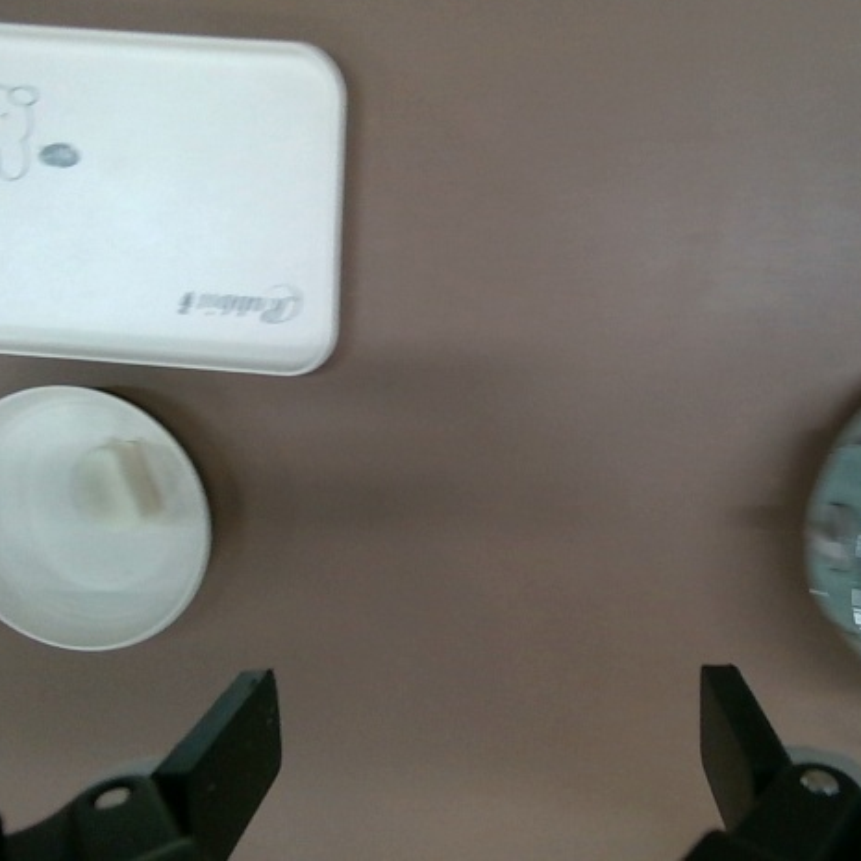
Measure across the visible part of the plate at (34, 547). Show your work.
Actual span ≈ 19.6 cm
Edge pixels: (75, 387), (75, 648)
Apparent span = 648 − 387 = 261 px
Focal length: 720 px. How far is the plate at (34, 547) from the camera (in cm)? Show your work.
Depth = focal length × actual span ÷ apparent span = 720 × 19.6 ÷ 261 = 54.1 cm
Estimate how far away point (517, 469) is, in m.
0.514
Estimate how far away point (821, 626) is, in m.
0.521
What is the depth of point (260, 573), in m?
0.537
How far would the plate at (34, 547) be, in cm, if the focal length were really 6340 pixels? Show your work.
Depth = focal length × actual span ÷ apparent span = 6340 × 19.6 ÷ 261 = 476.1 cm
